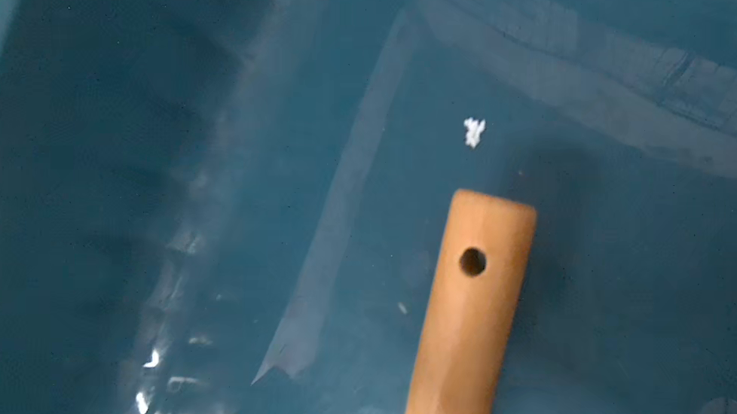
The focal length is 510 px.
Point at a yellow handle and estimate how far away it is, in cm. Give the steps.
Position in the image: (489, 225)
Edges: (420, 343), (501, 363)
Size in the image = sqrt((501 - 420)^2 + (363 - 343)^2) = 83 px
Actual size: about 2.2 cm
Distance = focal length * actual size / size in the image = 510 * 2.2 / 83 = 13.5 cm
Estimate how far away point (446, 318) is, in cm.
13.2
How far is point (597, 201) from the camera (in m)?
0.145
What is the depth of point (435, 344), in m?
0.134
